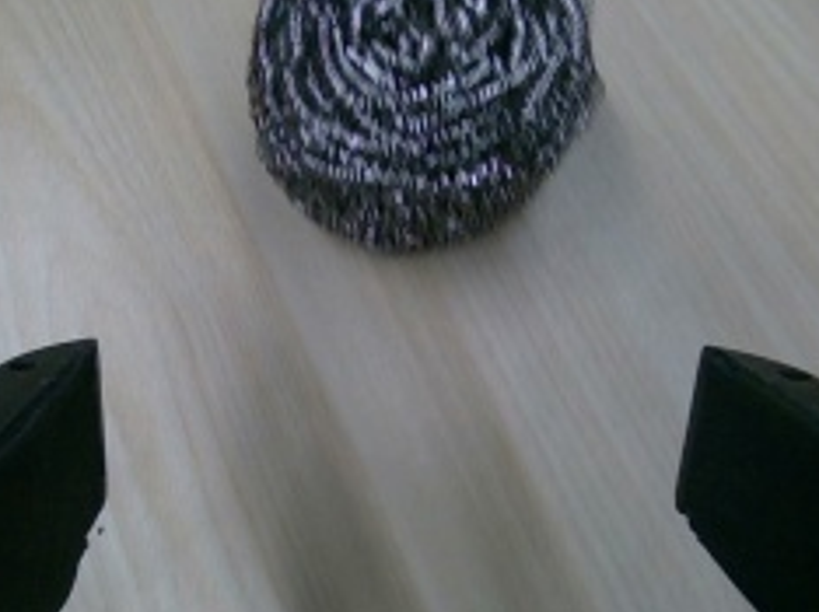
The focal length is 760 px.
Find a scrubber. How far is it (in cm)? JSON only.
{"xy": [425, 71], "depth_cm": 11.5}
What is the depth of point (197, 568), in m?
0.141
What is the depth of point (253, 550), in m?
0.141
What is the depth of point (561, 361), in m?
0.144
